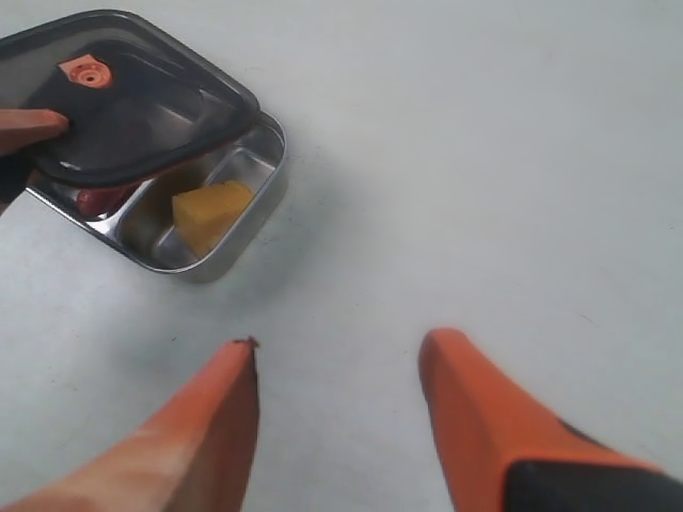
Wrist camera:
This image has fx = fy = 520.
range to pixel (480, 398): 3.4 in
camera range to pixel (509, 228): 16.6 in
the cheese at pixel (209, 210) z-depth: 16.1 in
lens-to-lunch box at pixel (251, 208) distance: 14.9 in
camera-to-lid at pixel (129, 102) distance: 11.8 in
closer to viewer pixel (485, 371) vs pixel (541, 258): pixel (485, 371)
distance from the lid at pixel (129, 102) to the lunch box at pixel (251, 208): 4.4 in
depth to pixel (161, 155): 11.3 in
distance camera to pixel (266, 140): 17.3 in
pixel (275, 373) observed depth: 15.4 in
